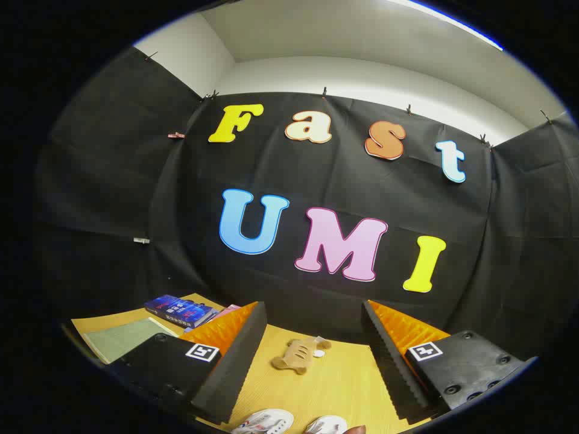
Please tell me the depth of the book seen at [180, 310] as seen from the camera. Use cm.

Approximately 59.6cm.

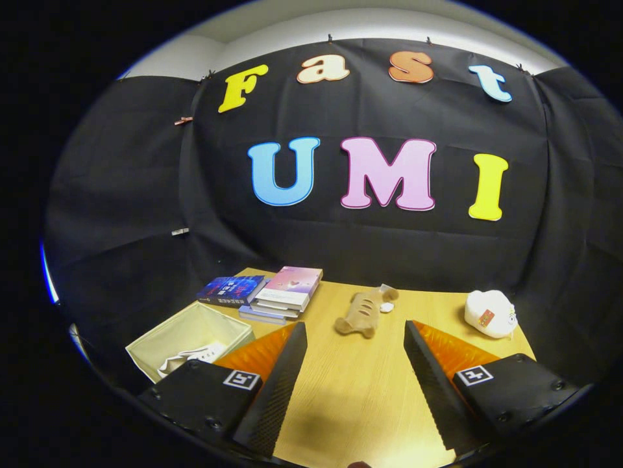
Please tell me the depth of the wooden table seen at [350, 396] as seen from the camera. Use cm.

Approximately 30.9cm.

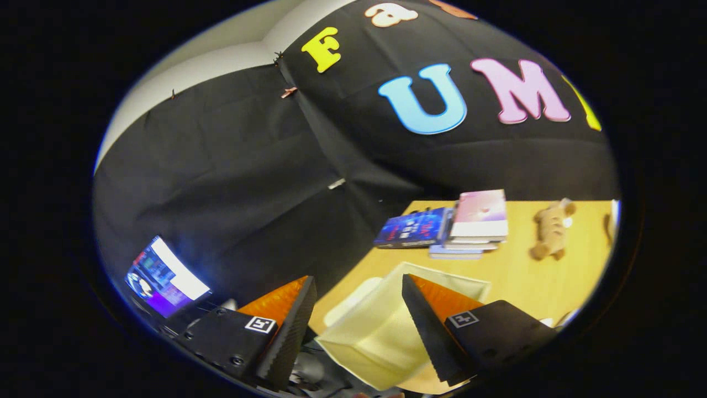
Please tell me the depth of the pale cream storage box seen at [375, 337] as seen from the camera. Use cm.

Approximately 33.0cm.

